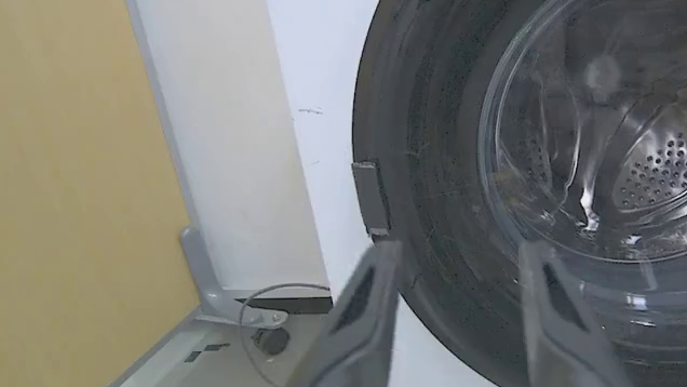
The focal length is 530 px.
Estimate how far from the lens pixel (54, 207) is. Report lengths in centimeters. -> 94.8 centimeters
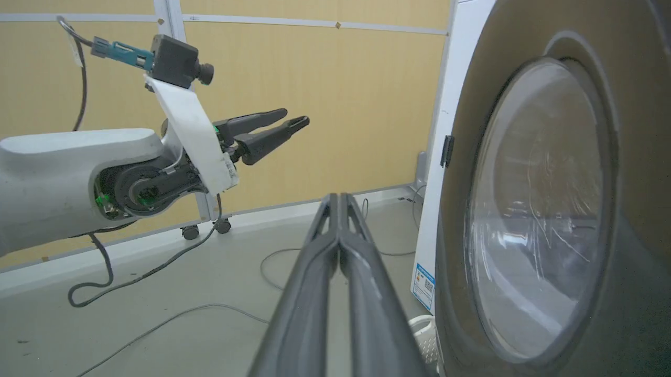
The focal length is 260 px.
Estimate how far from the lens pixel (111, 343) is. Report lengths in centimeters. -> 61.4 centimeters
